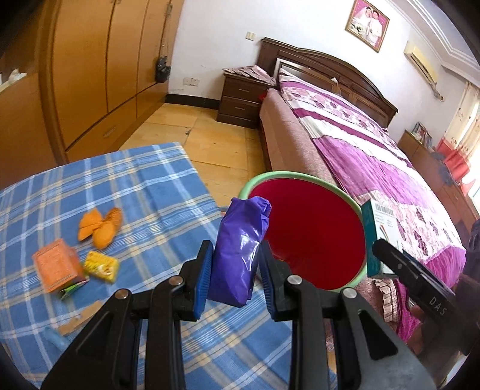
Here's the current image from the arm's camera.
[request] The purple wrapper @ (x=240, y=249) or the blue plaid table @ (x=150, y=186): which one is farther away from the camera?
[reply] the blue plaid table
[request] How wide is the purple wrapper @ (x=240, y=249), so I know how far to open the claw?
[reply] 2.6 centimeters
